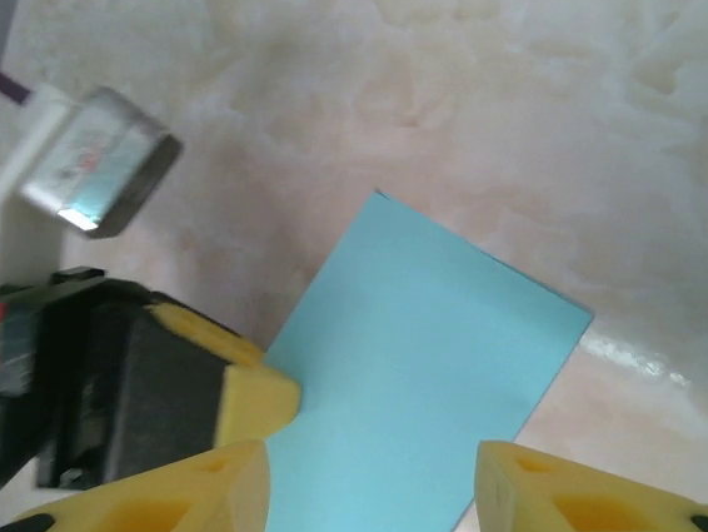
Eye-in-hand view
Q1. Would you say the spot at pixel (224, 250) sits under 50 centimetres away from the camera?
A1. Yes

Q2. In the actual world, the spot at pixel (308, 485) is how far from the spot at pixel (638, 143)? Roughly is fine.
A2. 16 centimetres

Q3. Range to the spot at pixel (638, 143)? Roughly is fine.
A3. 15 centimetres

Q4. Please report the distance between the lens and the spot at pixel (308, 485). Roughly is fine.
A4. 18 centimetres

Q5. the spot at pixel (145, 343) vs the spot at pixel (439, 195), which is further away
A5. The spot at pixel (439, 195)

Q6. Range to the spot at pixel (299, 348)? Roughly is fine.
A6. 19 centimetres

